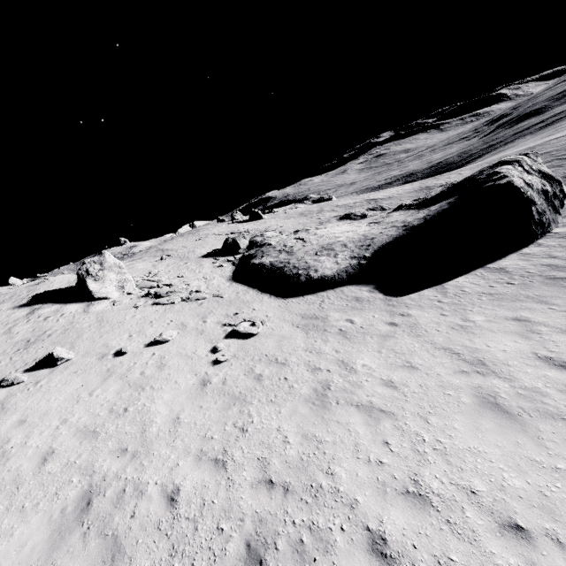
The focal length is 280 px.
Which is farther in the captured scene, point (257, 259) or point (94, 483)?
point (257, 259)

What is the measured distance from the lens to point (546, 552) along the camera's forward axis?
3.89 m

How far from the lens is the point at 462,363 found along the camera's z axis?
8234 mm

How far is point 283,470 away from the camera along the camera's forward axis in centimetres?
606

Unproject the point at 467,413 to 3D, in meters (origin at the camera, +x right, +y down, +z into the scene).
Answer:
(4.21, 2.98, 6.46)

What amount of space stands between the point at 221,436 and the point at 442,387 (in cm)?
591

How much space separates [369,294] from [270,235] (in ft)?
64.1

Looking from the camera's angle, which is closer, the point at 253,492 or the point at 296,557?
the point at 296,557

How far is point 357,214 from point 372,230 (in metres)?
13.6

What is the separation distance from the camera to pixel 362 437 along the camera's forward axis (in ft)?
21.1

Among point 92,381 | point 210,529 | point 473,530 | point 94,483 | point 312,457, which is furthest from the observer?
point 92,381

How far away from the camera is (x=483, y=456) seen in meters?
5.39

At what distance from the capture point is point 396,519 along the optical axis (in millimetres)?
4668

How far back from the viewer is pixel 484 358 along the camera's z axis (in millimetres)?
8281

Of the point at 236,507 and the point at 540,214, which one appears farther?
the point at 540,214

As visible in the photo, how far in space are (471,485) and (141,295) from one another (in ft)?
65.6

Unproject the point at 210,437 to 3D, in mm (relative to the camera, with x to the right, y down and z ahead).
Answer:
(-1900, 4020, 7371)

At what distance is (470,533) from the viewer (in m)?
4.27

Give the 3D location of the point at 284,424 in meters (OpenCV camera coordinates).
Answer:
(0.03, 3.66, 7.34)

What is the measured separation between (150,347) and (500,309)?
1478 cm

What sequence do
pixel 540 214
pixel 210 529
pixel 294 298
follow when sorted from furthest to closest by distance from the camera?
pixel 540 214, pixel 294 298, pixel 210 529

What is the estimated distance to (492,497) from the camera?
4684 mm

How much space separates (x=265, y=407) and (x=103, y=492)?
411 cm
